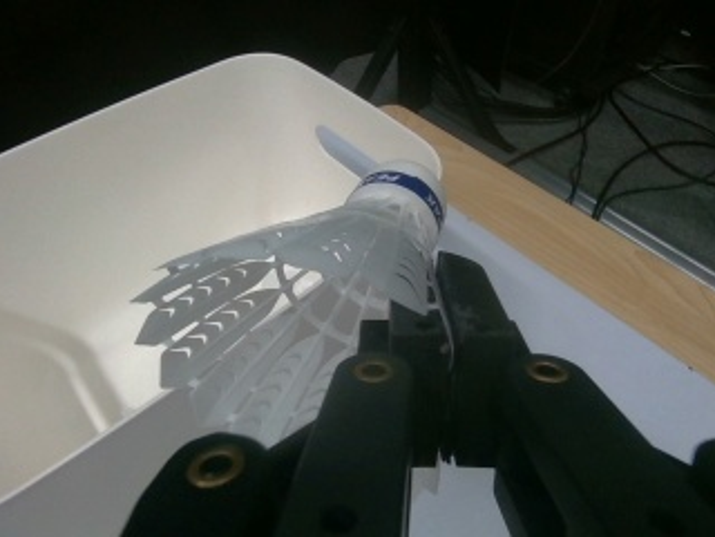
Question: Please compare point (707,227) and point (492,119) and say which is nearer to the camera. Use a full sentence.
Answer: Of point (707,227) and point (492,119), the lower depth value goes to point (707,227).

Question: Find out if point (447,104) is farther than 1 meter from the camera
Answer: Yes.

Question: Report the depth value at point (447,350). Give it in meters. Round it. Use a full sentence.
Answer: The distance between the lens and point (447,350) is 0.08 meters.

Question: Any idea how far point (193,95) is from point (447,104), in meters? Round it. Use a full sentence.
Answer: Measured in 3D, the distance from point (193,95) to point (447,104) is 1.36 meters.

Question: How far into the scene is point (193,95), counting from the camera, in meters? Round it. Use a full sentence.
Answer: Relative to the camera, point (193,95) sits at a depth of 0.31 meters.

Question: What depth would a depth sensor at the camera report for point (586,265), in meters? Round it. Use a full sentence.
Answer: Relative to the camera, point (586,265) sits at a depth of 0.41 meters.

